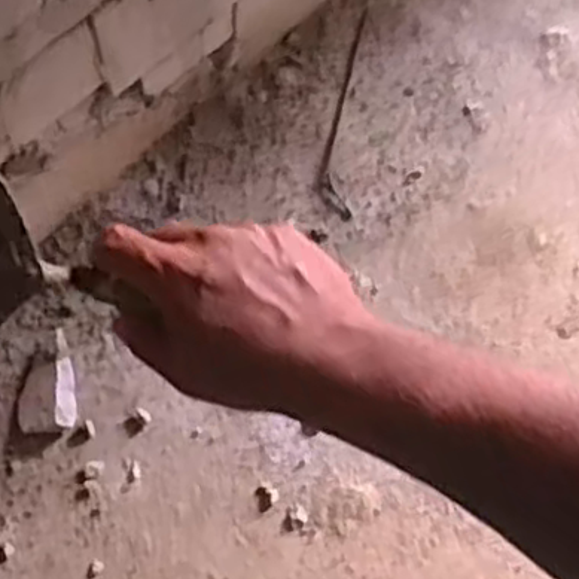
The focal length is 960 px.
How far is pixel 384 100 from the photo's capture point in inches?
59.17

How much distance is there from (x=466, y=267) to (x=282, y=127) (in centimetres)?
34.9

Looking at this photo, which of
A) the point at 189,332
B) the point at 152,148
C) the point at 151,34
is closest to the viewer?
the point at 189,332

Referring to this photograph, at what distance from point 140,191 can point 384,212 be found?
0.367 m

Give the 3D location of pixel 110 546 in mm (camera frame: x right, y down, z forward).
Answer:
(-240, 344, 1289)

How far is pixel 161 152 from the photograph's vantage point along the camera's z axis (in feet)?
4.810

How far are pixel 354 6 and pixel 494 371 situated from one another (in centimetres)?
126.3

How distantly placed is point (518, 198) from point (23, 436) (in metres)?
0.799

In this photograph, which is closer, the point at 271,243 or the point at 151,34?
the point at 271,243

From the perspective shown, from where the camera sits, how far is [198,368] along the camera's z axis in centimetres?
44.7

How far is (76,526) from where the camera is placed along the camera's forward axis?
1.295 meters

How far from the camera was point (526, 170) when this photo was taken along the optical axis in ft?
4.866

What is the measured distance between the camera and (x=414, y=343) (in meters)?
0.422

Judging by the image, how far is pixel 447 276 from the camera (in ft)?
4.656

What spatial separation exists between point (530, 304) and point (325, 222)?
1.030 ft

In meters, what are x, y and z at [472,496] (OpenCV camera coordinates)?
(0.075, 0.085, 0.412)

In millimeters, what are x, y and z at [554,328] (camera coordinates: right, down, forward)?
(366, 53, 1384)

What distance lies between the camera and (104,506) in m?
1.303

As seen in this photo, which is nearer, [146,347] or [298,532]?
[146,347]

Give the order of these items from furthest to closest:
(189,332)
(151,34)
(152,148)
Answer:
(152,148) > (151,34) > (189,332)

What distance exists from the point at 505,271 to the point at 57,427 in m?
0.676

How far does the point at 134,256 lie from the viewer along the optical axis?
44.6 centimetres

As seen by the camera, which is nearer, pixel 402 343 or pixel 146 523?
pixel 402 343
